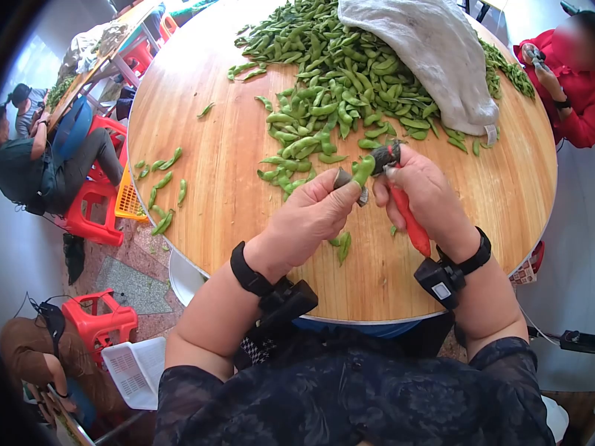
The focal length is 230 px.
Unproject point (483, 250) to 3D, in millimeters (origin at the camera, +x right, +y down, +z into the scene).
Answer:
(203, 30, 187)

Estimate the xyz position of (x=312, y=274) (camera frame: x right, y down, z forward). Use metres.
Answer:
(0.019, 0.068, 0.293)

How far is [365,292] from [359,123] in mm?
249

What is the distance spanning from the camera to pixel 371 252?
28.9 centimetres

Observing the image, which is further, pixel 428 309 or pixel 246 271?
pixel 428 309

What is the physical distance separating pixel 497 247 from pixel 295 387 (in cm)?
36.5

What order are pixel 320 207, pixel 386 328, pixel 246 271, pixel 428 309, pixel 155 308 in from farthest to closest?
pixel 155 308 > pixel 386 328 > pixel 428 309 > pixel 246 271 > pixel 320 207

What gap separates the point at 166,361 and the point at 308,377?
0.616 feet

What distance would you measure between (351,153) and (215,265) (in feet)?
0.837

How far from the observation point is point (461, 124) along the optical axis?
0.286m

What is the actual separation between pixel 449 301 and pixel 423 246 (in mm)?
75

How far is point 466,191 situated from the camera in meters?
0.288

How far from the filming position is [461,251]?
191 mm

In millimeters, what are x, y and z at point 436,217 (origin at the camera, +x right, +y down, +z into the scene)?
(127, -5, 182)

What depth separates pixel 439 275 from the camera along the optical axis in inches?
7.97

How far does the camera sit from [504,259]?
0.853ft

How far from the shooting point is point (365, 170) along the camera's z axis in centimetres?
21.6

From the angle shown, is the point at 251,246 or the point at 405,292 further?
the point at 405,292

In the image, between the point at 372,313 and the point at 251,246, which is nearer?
the point at 251,246

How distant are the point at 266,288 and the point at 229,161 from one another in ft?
0.667

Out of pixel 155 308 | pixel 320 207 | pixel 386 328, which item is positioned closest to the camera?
pixel 320 207

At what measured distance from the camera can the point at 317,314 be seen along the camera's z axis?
0.928 ft

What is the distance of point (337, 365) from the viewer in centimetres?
23.6
